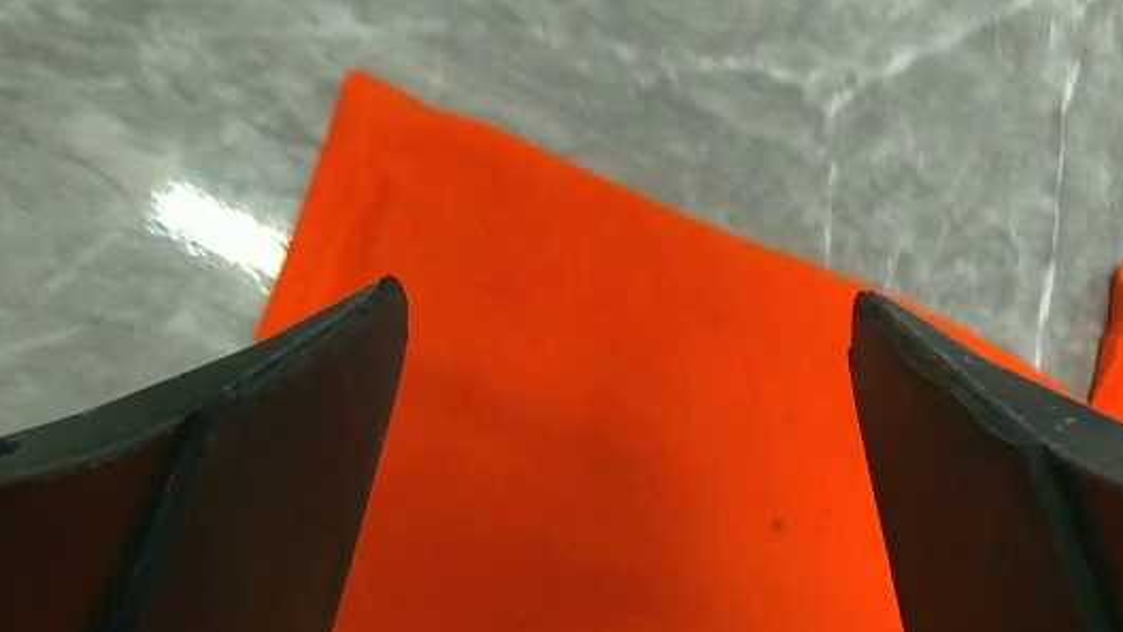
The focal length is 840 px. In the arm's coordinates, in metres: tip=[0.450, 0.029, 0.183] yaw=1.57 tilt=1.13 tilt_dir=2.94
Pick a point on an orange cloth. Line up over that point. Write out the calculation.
Orange cloth: at (622, 520)
Going straight down, the gripper lands at: (466, 343)
Offset right in the image ≈ 0.061 m
Offset up in the image ≈ -0.063 m
Image right, in the arm's axes = (cos(yaw), sin(yaw)) = (cos(1.57), sin(1.57)) = (0.001, 1.000)
Image up, in the arm's axes = (-sin(yaw), cos(yaw)) = (-1.000, 0.001)
Move = offset right × image right + offset up × image up = 0.061 × (0.001, 1.000) + (-0.063) × (-1.000, 0.001) = (0.063, 0.061) m
Target = tip + move = (0.450, 0.029) + (0.063, 0.061) = (0.513, 0.090) m
Length of the move = √(0.063² + 0.061²) = 0.088 m
Lined up to begin with (within 0.02 m)? 0.088 ≥ 0.02, so no
